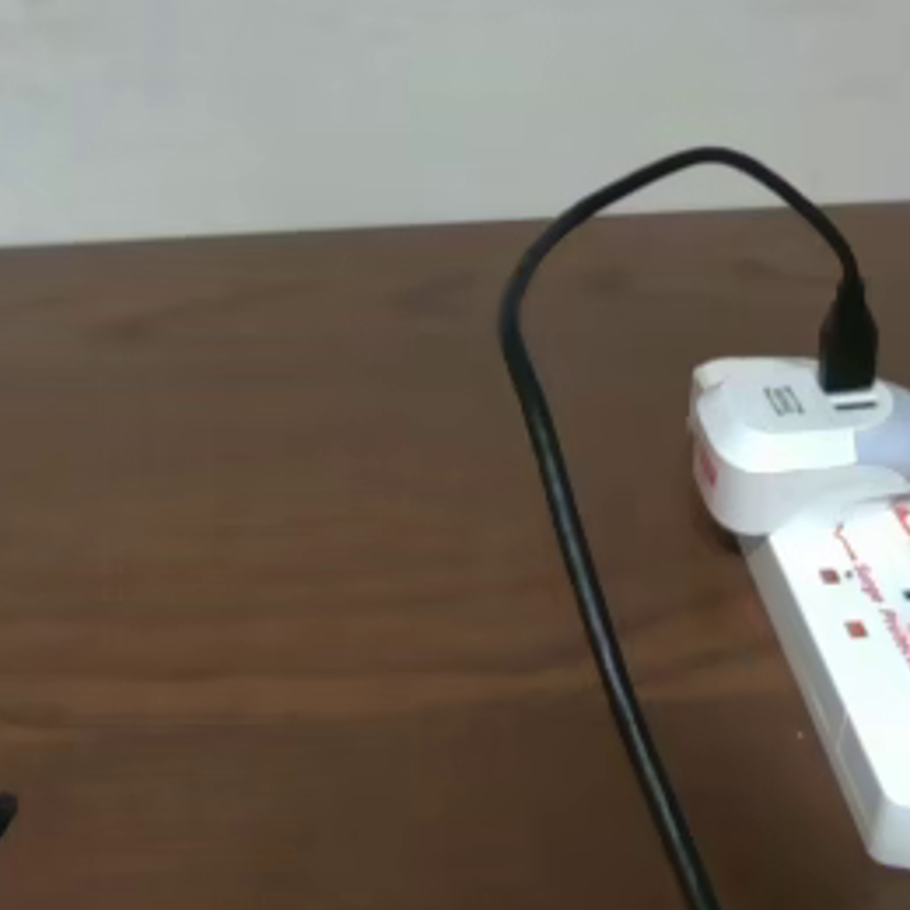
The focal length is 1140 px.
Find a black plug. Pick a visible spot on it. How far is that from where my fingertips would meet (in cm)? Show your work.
Where the fingertips would meet: pixel (508, 814), depth ≈ 9.5 cm
Black plug: pixel (852, 330), depth ≈ 34.8 cm
Forward = object depth - fingertip depth = 34.8 - 9.5 = 25.3 cm
Right of the fingertips ≈ 10.5 cm
Down from the fingertips ≈ -5.5 cm
Straight-line distance = sqrt(forward^2 + right^2 + down^2) = sqrt(25.3^2 + 10.5^2 + (-5.5)^2) = 27.9 cm
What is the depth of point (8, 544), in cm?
39.1
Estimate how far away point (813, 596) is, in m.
0.32
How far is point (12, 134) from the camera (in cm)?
55.9
